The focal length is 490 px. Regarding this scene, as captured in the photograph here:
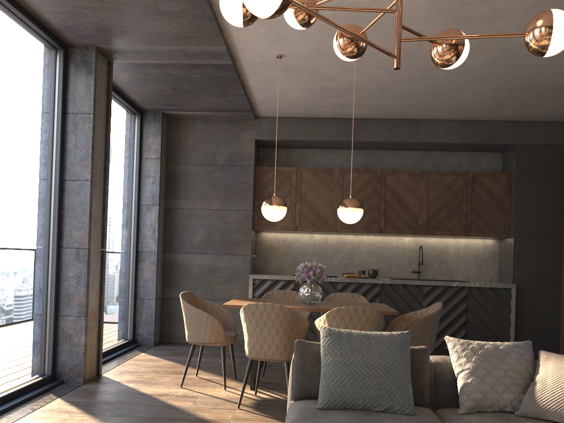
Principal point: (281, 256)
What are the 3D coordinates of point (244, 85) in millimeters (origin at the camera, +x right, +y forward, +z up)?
(-406, 5312, 1867)

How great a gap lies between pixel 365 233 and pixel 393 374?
159 inches

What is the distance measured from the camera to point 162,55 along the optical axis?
4.49 m

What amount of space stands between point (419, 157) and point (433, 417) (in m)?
4.92

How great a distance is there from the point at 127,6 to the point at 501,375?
141 inches

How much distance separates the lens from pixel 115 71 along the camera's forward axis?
4.92m

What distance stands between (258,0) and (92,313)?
359 centimetres

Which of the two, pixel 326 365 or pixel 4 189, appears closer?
pixel 326 365

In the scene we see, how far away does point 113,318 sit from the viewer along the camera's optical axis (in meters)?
5.64

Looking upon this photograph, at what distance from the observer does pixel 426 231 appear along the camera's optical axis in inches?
254

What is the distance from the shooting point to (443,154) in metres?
6.80

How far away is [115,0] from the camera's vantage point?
11.6ft

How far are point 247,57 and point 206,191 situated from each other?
7.55ft

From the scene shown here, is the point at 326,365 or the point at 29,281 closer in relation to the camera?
the point at 326,365

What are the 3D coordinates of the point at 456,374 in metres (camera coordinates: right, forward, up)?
(1.00, 2.79, -0.68)

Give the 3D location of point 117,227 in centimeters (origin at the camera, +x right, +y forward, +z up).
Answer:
(-192, 567, 33)

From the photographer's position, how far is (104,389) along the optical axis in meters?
4.18

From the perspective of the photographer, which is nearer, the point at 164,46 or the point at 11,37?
the point at 11,37

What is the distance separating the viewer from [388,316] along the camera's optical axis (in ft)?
20.6

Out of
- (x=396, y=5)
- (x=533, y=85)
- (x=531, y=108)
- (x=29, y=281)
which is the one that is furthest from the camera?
(x=531, y=108)

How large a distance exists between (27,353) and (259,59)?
331cm

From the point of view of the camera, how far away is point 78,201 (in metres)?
4.31

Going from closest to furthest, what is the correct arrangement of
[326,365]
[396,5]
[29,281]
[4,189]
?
[396,5], [326,365], [4,189], [29,281]
